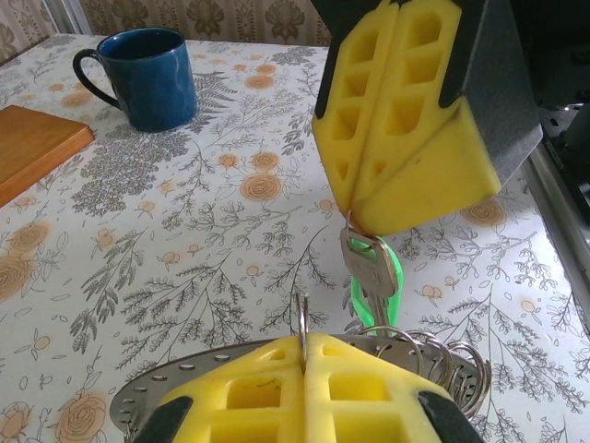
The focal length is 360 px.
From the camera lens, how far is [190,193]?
0.338 m

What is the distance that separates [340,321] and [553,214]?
0.224 m

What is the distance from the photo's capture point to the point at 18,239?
0.987 feet

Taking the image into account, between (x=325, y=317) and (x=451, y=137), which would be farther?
(x=325, y=317)

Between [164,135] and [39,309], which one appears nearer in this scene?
[39,309]

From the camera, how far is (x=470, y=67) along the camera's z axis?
0.080 meters

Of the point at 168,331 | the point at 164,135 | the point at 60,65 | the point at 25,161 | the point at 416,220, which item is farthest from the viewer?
the point at 60,65

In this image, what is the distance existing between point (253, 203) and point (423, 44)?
245mm

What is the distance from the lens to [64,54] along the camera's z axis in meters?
0.560

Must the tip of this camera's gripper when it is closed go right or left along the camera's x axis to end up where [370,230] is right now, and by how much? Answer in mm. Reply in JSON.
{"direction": "right", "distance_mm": 18}

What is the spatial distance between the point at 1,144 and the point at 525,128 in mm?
457

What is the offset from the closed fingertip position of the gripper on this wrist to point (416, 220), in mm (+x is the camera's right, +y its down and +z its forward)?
(31, -35, 7)

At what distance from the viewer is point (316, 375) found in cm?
7.0

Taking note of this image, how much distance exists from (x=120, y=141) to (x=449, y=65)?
1.295 ft

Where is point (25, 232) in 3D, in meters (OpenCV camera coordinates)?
(-0.235, 0.009, 0.306)

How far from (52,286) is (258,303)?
158 millimetres

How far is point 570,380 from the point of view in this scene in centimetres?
21.9

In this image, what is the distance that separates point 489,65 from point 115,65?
1.193 feet

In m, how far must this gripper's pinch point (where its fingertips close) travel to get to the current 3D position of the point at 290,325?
0.157

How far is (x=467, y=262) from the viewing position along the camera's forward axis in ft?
0.923

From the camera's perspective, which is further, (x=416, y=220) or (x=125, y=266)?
(x=125, y=266)

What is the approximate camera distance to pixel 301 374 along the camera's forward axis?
2.80 inches

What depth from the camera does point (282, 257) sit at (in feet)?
0.940

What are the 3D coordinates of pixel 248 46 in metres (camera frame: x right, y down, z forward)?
(-0.080, -0.282, 0.574)

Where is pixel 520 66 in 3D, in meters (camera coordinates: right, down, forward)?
(0.061, -0.042, 0.097)

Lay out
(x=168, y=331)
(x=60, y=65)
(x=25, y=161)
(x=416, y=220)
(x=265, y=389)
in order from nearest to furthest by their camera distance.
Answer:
(x=265, y=389) < (x=416, y=220) < (x=168, y=331) < (x=25, y=161) < (x=60, y=65)

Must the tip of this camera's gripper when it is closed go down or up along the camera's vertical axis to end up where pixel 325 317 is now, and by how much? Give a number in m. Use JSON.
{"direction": "down", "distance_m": 0.032}
